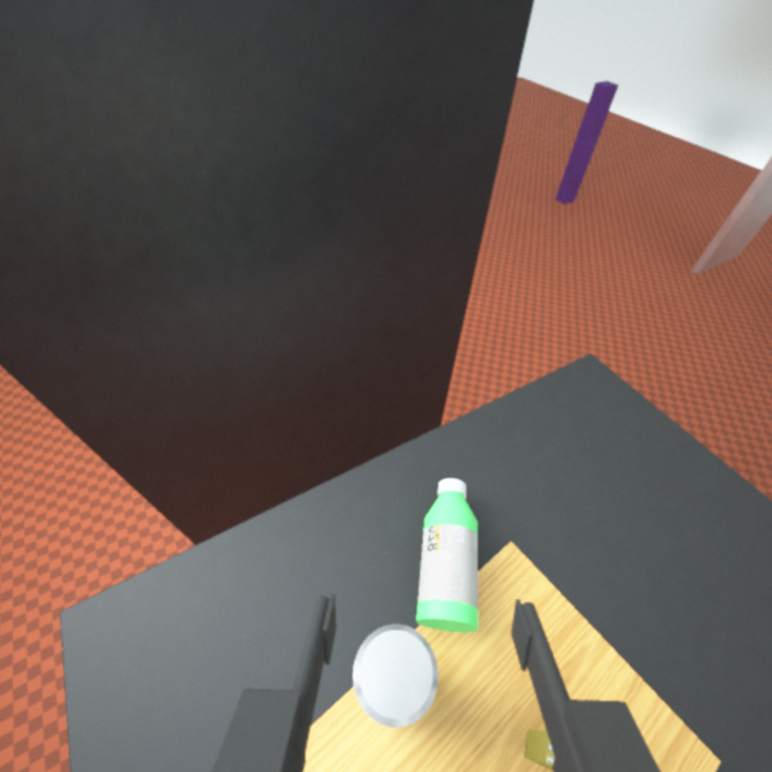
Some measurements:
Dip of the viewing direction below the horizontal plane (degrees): 49
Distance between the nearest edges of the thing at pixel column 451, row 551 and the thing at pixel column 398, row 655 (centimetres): 2.4
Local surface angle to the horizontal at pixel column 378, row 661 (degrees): 0
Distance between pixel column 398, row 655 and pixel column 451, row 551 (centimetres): 13.1
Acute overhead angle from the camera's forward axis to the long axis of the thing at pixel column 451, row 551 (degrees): 7
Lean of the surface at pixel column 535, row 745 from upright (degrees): 0
